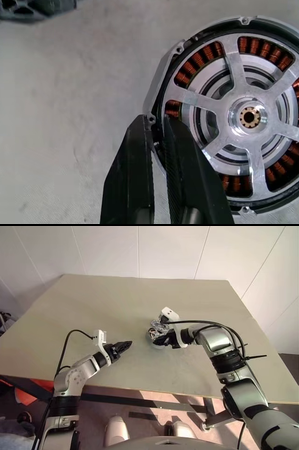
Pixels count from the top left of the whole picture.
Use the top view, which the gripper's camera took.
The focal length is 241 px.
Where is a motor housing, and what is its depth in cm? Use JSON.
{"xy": [241, 118], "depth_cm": 9.5}
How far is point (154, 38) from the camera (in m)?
0.190
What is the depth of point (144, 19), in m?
0.198
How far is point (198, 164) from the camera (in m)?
0.071
